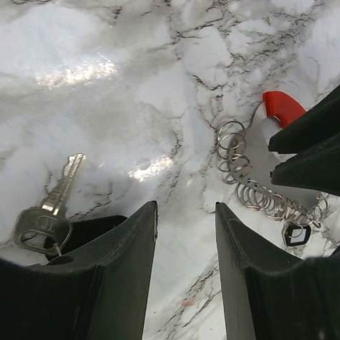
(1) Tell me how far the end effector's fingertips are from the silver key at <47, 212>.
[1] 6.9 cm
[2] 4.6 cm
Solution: [1] 6.9 cm
